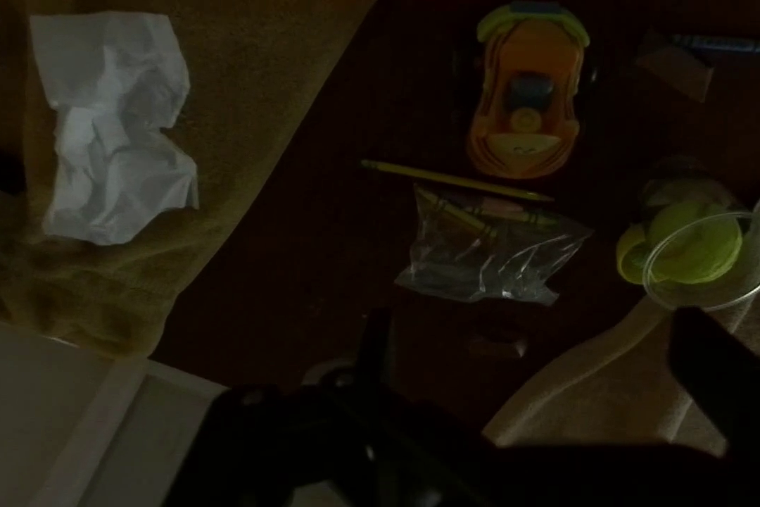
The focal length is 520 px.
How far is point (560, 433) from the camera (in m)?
0.68
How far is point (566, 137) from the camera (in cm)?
35.0
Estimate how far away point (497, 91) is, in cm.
33.9
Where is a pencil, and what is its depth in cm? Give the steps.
Position in the image: (457, 182)
Endpoints: (361, 162), (553, 201)
Span in pixels = √((553 - 361)² + (201 - 162)²) = 196 px
True span ≈ 16.9 cm
Depth = focal length × true span / span in pixels = 520 × 16.9 / 196 = 44.8 cm
